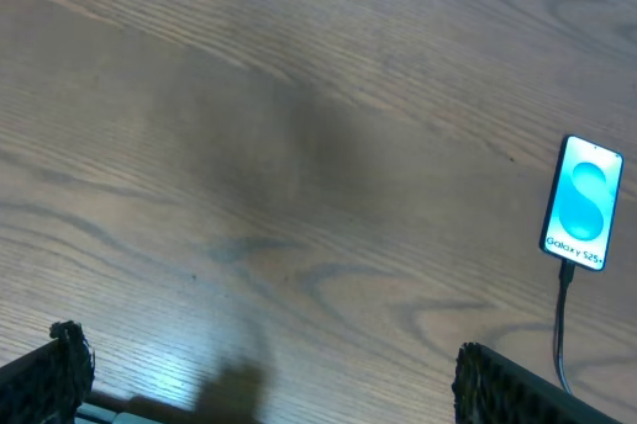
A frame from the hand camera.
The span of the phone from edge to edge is 8 centimetres.
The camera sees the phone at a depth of 48 centimetres.
